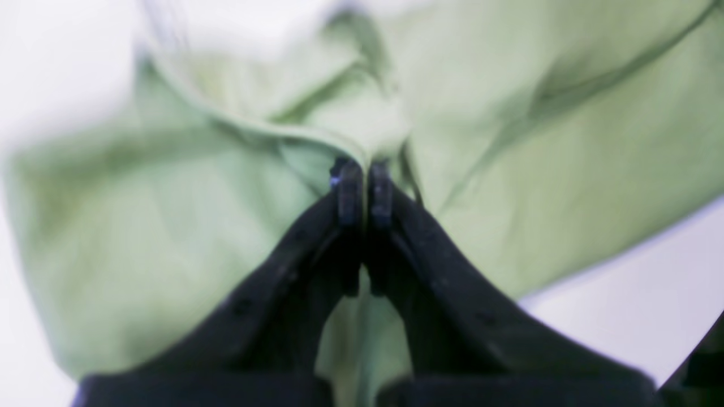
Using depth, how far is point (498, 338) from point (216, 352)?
49 mm.

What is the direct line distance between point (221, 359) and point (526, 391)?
47 mm.

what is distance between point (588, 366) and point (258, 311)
58 mm.

